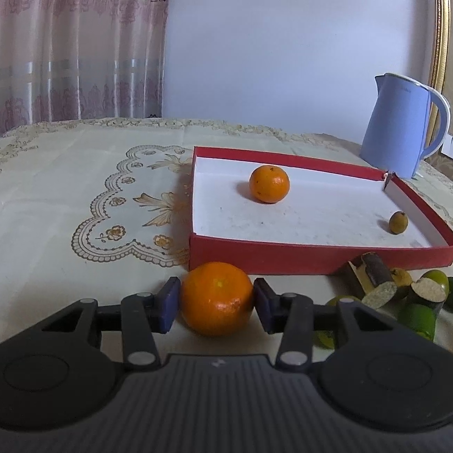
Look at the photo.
Q1. From where this photo was taken, how far away is the large orange at (216, 291), in metres? Just the number.
A1. 0.13

Q2. Before I pick it up, is the large orange at (216, 291) wider than 0.02 m?
A2. yes

Q3. Now find how far the small brown fruit at (398, 221) is from the large orange at (216, 291). (in metres) Just the number.
A3. 0.25

Q4. Compute the depth of the small brown fruit at (398, 221) in camera coordinates. (in metres) Just the number.
A4. 0.26

